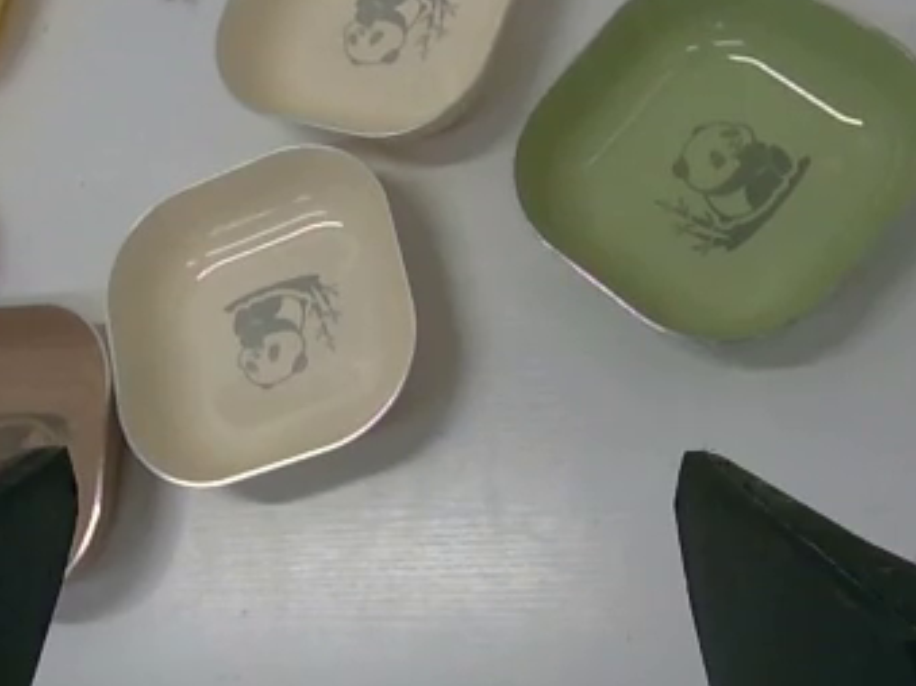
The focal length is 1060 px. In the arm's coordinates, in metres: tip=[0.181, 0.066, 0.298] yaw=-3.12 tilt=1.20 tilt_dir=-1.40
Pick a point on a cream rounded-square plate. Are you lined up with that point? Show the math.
Cream rounded-square plate: at (263, 311)
Where the gripper would land if lowered straight down: (665, 605)
Gap right in the image ≈ -0.176 m
Gap up in the image ≈ 0.136 m
Image right, in the arm's axes = (cos(yaw), sin(yaw)) = (cos(-3.12), sin(-3.12)) = (-1.000, -0.022)
Image up, in the arm's axes = (-sin(yaw), cos(yaw)) = (0.022, -1.000)
Move = gap right × image right + gap up × image up = -0.176 × (-1.000, -0.022) + 0.136 × (0.022, -1.000) = (0.179, -0.132) m
Target = tip + move = (0.181, 0.066) + (0.179, -0.132) = (0.360, -0.066) m
Distance to move = √(0.179² + (-0.132)²) = 0.222 m
Lined up (within 0.02 m)? 0.222 ≥ 0.02, so no
